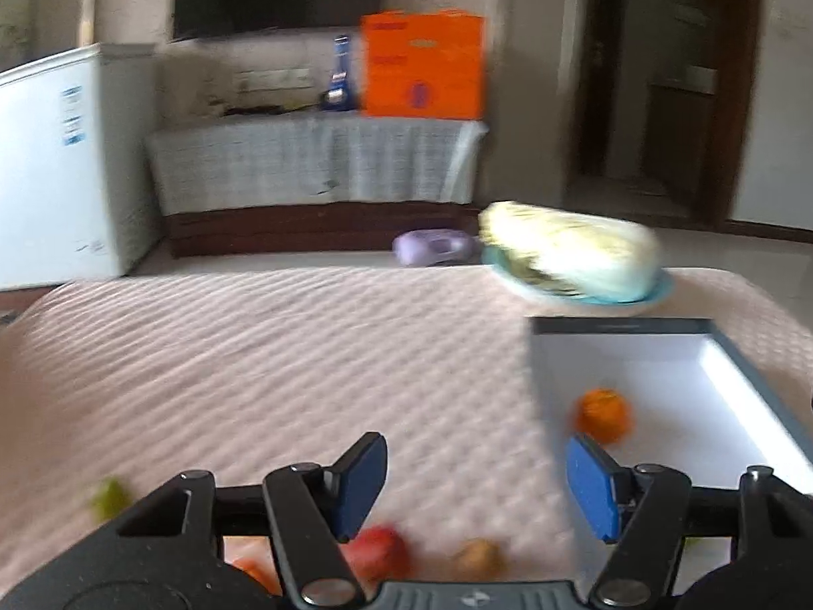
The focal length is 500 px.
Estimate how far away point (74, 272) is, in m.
1.413
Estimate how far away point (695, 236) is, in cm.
252.4
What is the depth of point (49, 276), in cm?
138.4
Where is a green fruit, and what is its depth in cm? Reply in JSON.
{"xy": [108, 497], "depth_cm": 22.4}
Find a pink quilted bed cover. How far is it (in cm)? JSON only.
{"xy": [245, 363], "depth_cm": 39.1}
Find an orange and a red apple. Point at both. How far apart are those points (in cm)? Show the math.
Orange: at (603, 413), depth ≈ 31.9 cm
Red apple: at (382, 550), depth ≈ 21.9 cm
Offset across the image ≈ 13.8 cm
Depth offset = 31.9 - 21.9 = 10.0 cm
Distance = √(offset across the image² + depth offset²) = √(13.8² + 10.0²) = 17.0 cm
